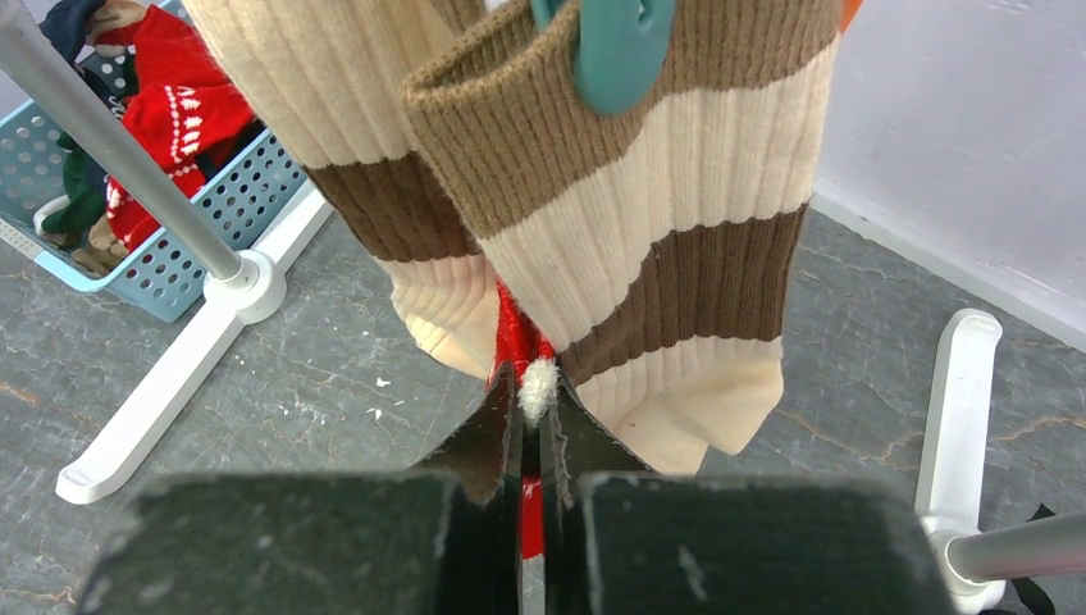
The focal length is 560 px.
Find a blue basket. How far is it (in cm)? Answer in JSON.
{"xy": [156, 281], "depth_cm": 42.3}
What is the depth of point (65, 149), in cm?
49.8
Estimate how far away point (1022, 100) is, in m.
0.356
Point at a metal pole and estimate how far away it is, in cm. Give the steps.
Location: (1031, 550)
Endpoints: (1015, 527), (1022, 576)
Size in pixels = √((1022 − 1015)² + (576 − 527)²) = 49 px
Actual size ≈ 2.4 cm
Depth = focal length × actual size / size in pixels = 560 × 2.4 / 49 = 27.4 cm
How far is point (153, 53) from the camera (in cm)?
47.8
